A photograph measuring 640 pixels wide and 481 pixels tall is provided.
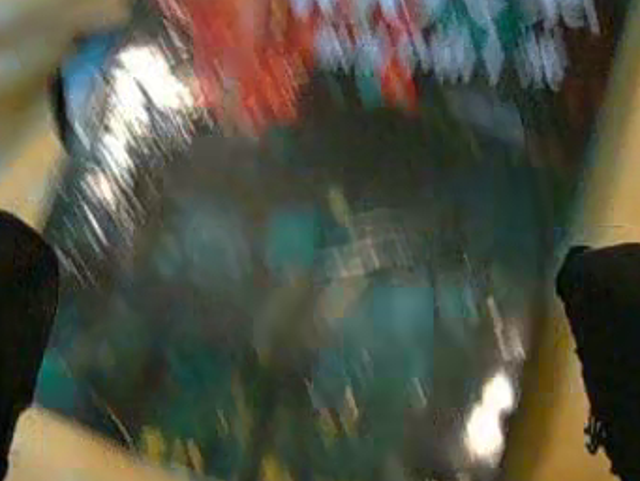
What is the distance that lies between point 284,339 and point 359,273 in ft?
0.073

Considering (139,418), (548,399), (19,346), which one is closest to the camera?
(19,346)

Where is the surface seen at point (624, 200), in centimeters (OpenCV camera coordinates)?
(6.0, -0.8, 15.7)

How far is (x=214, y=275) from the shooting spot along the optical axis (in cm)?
18.5

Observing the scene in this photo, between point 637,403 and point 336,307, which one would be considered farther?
point 336,307

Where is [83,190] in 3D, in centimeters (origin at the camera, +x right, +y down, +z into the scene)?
(-6.8, -1.4, 21.2)

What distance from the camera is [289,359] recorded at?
168 millimetres

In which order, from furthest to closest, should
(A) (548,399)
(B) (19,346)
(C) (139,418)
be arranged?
(C) (139,418) > (A) (548,399) > (B) (19,346)

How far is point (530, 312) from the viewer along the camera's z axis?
0.495 ft

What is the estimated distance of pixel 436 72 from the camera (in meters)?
0.177

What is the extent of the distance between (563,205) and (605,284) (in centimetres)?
6.5

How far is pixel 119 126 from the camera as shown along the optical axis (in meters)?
0.214

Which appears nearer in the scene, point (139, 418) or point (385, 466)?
point (385, 466)

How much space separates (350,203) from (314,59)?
0.042 m

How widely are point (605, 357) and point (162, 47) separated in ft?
0.524

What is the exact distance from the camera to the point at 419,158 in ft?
0.564

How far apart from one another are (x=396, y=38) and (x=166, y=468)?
0.116 meters

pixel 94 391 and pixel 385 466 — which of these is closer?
pixel 385 466

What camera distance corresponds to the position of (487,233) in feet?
0.522

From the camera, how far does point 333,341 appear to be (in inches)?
6.51

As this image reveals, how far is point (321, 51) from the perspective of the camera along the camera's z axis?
0.192 m

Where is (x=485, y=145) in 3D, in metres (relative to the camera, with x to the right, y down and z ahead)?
(0.035, -0.021, 0.166)

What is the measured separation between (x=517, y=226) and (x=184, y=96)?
0.323ft
